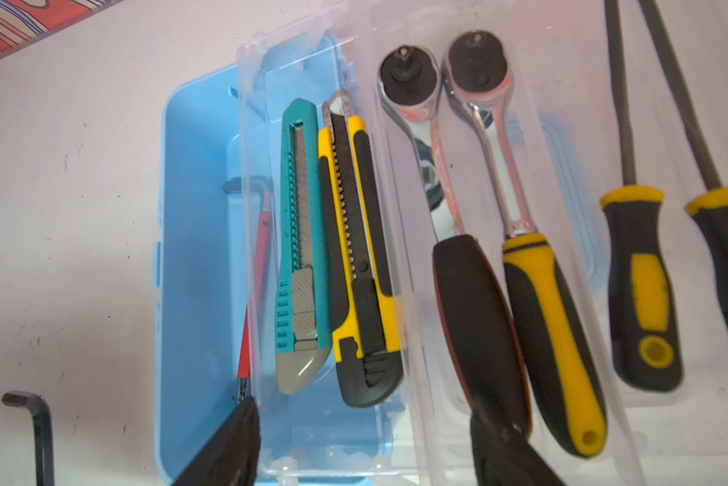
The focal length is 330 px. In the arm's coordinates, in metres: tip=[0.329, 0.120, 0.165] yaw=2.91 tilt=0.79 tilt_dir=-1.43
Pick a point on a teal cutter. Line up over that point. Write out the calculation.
Teal cutter: at (301, 248)
Spot straight below the gripper: (401, 378)
Offset right in the picture: about -0.058 m
Offset up in the picture: about 0.061 m
Picture right, in the arm's axes = (cos(yaw), sin(yaw)) = (cos(2.91), sin(2.91)) = (-0.973, 0.230)
Picture up, in the arm's axes = (-sin(yaw), cos(yaw)) = (-0.230, -0.973)
Move = offset right * picture right + offset up * picture up = -0.058 * (-0.973, 0.230) + 0.061 * (-0.230, -0.973) = (0.042, -0.073) m
Target = tip + move = (0.329, 0.120) + (0.042, -0.073) = (0.371, 0.047) m
Length of the move = sqrt(0.042^2 + (-0.073)^2) = 0.084 m
Lined up before the move (within 0.02 m)? 0.084 >= 0.02, so no
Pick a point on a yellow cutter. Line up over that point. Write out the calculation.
Yellow cutter: at (361, 263)
Spot straight below the gripper: (401, 378)
Offset right in the picture: about -0.020 m
Offset up in the picture: about 0.050 m
Picture right, in the arm's axes = (cos(yaw), sin(yaw)) = (cos(2.91), sin(2.91)) = (-0.973, 0.230)
Picture up, in the arm's axes = (-sin(yaw), cos(yaw)) = (-0.230, -0.973)
Move = offset right * picture right + offset up * picture up = -0.020 * (-0.973, 0.230) + 0.050 * (-0.230, -0.973) = (0.008, -0.053) m
Target = tip + move = (0.329, 0.120) + (0.008, -0.053) = (0.337, 0.067) m
Length of the move = sqrt(0.008^2 + (-0.053)^2) = 0.054 m
Lined up before the move (within 0.02 m)? 0.054 >= 0.02, so no
